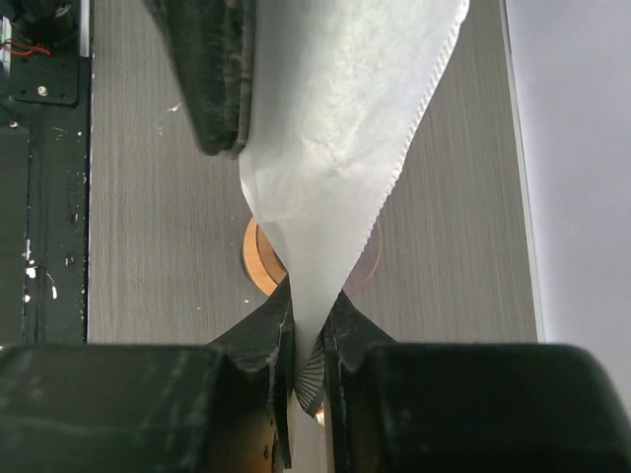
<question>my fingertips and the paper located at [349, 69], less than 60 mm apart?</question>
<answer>No</answer>
